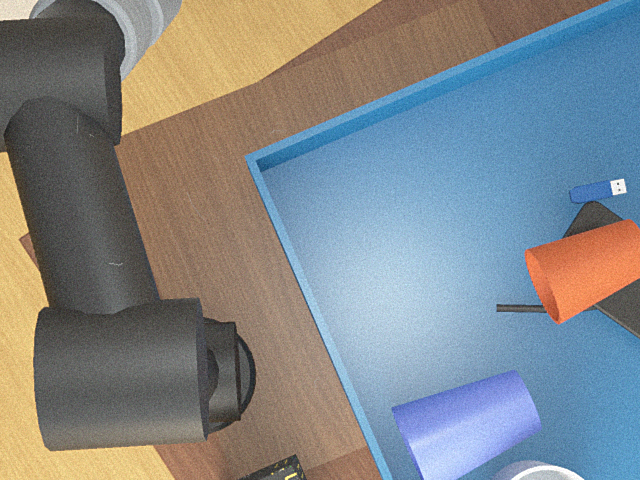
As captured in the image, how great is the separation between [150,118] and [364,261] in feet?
2.843

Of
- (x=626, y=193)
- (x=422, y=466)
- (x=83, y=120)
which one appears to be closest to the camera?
(x=83, y=120)

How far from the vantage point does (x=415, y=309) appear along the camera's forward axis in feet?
4.141

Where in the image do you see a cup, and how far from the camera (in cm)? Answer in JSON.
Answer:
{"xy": [584, 268], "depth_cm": 116.6}

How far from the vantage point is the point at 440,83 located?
3.999 feet

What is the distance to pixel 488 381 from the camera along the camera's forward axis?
3.953 ft

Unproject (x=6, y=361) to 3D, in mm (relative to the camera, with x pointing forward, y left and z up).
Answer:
(2030, 432, -167)

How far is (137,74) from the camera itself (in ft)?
6.798

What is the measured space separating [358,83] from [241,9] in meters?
0.831

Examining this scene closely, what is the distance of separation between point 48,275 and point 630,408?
0.641 meters

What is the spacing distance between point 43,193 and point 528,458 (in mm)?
605

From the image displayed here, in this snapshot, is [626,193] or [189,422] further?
[626,193]

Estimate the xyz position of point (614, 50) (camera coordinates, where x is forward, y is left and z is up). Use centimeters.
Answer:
(128.6, -25.7, 16.6)

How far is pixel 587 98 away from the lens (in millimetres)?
1282

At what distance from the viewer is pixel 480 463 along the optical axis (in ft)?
3.931

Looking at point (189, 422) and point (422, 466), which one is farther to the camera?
point (422, 466)

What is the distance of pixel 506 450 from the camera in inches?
49.21

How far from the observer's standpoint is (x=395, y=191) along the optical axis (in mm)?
1273
